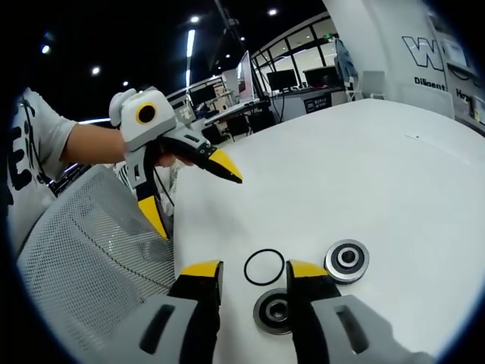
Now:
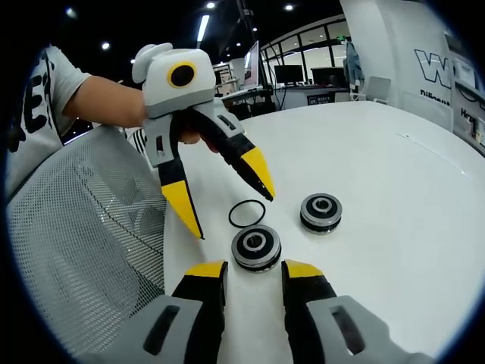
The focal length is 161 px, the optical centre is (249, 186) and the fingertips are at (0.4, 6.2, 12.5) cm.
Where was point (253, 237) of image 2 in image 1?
[276, 305]
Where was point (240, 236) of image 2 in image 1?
[262, 302]
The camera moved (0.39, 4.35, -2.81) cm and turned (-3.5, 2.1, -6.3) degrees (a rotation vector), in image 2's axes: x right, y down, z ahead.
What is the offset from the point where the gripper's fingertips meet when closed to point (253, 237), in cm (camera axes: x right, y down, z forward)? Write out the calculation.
In image 1: (276, 305)
Lens distortion: too large to triangulate
Estimated depth ≈ 13.2 cm
Right of the camera ≈ 0.4 cm
Down from the camera ≈ 4.4 cm
From the fingertips = (right, down, depth) - fingertips = (0.4, 4.4, 13.2) - (0.4, 6.2, 12.5) = (0.0, -1.8, 0.7) cm
Would the fingertips close on that exact spot? maybe
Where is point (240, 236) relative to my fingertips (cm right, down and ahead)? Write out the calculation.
In image 1: (262, 302)
Lens distortion: too large to triangulate
Estimated depth ≈ 13.6 cm
Right of the camera ≈ -0.8 cm
Down from the camera ≈ 4.5 cm
From the fingertips = (right, down, depth) - fingertips = (-0.8, 4.5, 13.6) - (0.4, 6.2, 12.5) = (-1.2, -1.7, 1.1) cm
Would the fingertips close on that exact spot? maybe
